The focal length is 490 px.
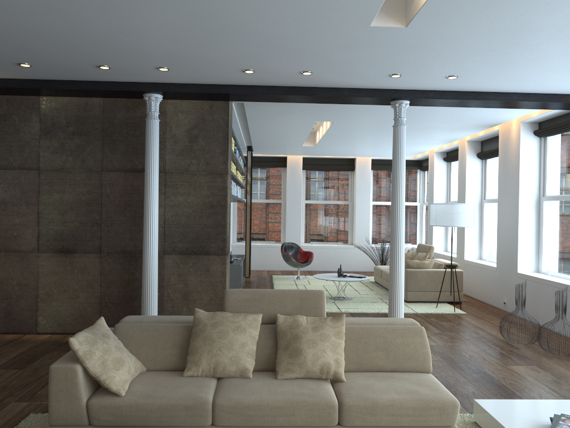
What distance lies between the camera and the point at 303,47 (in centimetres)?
434

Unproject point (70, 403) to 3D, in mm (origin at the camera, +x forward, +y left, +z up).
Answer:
(3021, 1310, -1157)

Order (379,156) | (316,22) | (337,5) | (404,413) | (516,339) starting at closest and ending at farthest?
(404,413) → (337,5) → (316,22) → (516,339) → (379,156)

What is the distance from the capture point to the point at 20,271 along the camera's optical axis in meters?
6.01

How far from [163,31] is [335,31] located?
1392 millimetres

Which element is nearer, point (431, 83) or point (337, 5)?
point (337, 5)

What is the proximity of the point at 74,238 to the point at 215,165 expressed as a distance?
1943 millimetres

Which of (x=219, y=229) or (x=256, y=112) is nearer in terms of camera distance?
(x=219, y=229)

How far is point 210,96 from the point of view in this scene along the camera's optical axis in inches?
229

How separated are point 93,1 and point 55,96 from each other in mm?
2869

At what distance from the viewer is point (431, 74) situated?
511 cm

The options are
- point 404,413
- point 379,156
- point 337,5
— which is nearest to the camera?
point 404,413

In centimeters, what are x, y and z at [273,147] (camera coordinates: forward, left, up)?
(1117, 27, 151)

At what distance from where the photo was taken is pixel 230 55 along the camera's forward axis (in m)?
4.60

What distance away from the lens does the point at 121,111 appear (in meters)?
6.05

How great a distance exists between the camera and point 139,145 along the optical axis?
6055 mm

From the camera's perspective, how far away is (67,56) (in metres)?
4.72

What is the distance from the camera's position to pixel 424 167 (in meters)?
12.8

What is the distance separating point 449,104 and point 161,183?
3.66 meters

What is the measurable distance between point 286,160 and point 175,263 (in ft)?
24.3

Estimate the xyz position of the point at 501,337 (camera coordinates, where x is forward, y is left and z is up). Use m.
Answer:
(6.29, -2.75, -1.57)

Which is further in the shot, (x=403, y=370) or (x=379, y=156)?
(x=379, y=156)

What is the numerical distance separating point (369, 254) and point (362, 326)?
8.09 meters
